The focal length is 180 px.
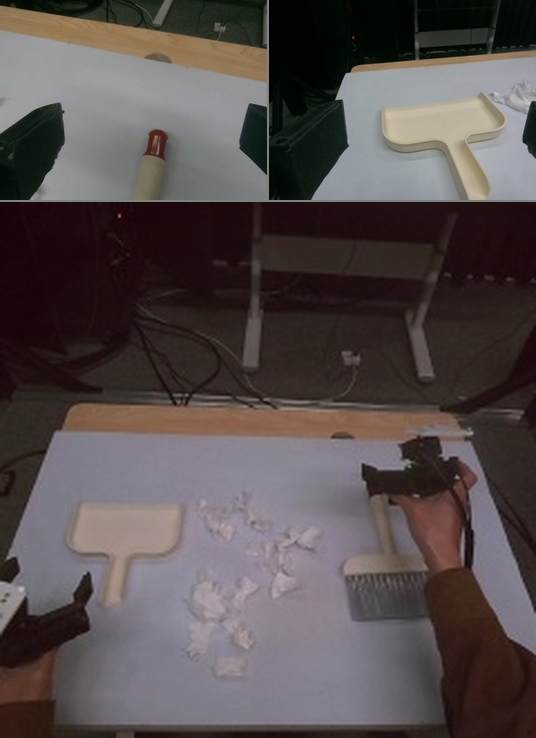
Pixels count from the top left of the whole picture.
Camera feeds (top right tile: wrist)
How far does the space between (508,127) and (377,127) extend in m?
0.193

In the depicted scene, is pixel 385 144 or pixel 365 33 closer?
pixel 385 144

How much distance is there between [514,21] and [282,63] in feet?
7.904

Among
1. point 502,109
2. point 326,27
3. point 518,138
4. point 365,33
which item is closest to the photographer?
point 518,138

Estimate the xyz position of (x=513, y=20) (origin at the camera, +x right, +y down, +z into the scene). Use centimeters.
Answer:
(135.0, -96.8, 208.0)

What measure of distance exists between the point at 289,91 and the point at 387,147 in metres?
1.289

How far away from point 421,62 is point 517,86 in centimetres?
27.2

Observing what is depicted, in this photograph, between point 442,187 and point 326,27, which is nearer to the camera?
point 442,187

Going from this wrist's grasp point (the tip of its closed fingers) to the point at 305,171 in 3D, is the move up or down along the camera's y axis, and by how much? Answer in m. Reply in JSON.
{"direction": "down", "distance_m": 0.017}

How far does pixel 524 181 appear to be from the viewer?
181 mm

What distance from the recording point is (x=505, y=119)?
243mm

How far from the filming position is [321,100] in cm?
146.2

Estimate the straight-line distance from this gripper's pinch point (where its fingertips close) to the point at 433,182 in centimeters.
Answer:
11.6

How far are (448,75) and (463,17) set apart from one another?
5.347 ft

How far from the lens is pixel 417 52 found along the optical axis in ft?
5.696

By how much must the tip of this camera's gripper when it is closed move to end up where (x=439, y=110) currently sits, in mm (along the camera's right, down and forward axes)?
(42, 10, 184)

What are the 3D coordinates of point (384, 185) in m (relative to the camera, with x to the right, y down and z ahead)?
(-0.019, 0.092, 0.197)

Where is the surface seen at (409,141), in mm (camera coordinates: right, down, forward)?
(10, 56, 245)

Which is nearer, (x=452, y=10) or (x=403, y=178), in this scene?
(x=403, y=178)

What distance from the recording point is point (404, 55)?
6.456ft

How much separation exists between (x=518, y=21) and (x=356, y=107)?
8.239 ft

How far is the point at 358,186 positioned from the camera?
0.198m

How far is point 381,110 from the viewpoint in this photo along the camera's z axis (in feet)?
0.949

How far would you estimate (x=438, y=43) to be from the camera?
1.767m

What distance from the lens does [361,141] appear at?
25.4cm

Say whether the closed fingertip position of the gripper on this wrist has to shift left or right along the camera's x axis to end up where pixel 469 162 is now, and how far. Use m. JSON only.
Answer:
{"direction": "right", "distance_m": 0.059}

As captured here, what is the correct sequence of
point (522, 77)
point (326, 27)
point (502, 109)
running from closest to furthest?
point (502, 109) < point (522, 77) < point (326, 27)
